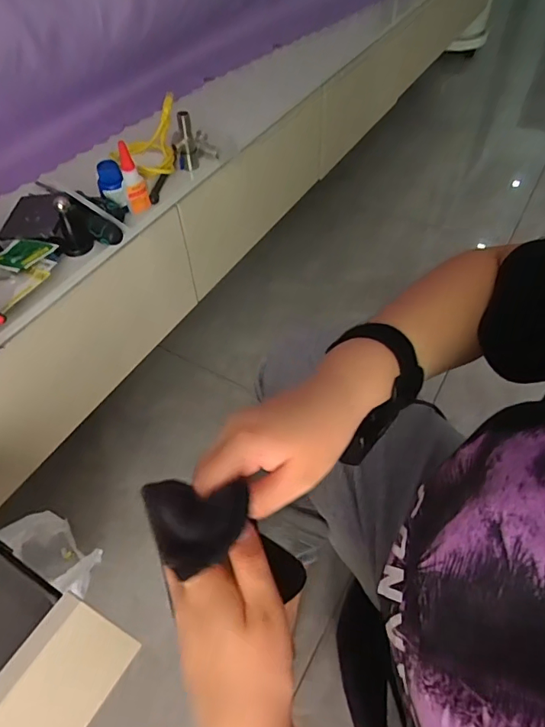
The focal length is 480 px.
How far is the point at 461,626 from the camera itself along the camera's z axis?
0.248 metres

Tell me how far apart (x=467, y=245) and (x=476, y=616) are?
1.408m

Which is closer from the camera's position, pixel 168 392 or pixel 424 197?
pixel 168 392

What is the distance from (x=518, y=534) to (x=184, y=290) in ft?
2.429

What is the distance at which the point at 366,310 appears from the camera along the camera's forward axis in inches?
48.03

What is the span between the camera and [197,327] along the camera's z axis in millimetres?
1185

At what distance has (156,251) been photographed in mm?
789

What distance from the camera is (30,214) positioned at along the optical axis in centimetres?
67.9

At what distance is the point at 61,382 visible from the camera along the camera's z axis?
30.41 inches

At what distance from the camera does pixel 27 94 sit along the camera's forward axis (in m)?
0.749

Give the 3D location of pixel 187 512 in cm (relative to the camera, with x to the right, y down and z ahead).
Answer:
(-4.9, 8.5, 27.5)

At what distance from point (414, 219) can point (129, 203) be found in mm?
989

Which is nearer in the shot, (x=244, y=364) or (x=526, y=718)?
(x=526, y=718)

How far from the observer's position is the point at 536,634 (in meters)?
0.224

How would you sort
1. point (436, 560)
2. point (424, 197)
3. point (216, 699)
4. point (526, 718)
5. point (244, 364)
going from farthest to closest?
1. point (424, 197)
2. point (244, 364)
3. point (436, 560)
4. point (216, 699)
5. point (526, 718)

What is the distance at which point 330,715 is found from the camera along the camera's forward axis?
66.2 centimetres

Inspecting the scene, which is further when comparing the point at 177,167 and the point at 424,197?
the point at 424,197

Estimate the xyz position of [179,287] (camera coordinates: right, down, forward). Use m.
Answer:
(-0.169, -0.139, 0.872)

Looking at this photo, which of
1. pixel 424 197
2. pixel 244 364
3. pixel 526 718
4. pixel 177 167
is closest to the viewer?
pixel 526 718

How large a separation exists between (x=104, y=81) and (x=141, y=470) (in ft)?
2.320

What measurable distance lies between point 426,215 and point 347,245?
0.278 m

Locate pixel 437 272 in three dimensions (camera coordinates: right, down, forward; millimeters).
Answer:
(143, -79, 413)

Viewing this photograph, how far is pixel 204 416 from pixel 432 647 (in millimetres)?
820
